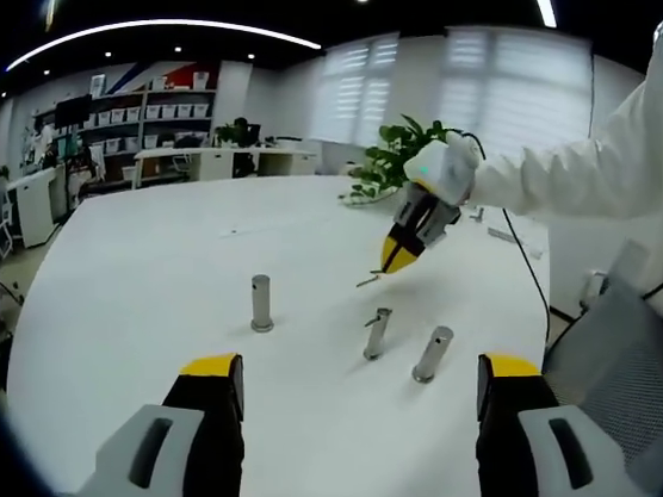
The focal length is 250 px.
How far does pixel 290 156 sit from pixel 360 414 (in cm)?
331.6

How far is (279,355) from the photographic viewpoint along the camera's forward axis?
9.54 inches

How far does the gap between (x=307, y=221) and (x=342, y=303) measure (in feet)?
1.101

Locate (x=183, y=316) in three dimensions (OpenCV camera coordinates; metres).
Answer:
(-0.184, 0.082, 0.264)

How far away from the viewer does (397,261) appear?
33.0 cm

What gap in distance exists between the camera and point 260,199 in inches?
29.99

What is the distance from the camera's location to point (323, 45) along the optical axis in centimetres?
344.7

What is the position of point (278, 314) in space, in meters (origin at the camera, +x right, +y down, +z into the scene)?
(-0.067, 0.081, 0.303)

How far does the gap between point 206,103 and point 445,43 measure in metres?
4.413

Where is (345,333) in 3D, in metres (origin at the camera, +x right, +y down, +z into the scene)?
(0.015, 0.101, 0.288)

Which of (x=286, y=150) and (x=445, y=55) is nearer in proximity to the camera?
(x=445, y=55)

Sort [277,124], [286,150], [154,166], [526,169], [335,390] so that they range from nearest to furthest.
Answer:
[335,390] → [526,169] → [286,150] → [154,166] → [277,124]

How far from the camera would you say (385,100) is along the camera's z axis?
282.1 cm

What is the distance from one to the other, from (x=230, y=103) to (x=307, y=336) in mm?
5644

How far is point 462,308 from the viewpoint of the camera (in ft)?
1.178

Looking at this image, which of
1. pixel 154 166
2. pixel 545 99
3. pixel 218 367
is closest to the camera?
pixel 218 367

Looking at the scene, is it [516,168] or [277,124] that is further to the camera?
[277,124]

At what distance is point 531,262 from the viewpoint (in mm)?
599

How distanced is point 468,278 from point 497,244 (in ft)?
1.258

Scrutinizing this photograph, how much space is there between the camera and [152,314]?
251 mm

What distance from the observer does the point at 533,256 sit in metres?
0.649

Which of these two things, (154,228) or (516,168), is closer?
(516,168)

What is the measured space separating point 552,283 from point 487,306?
216.3cm
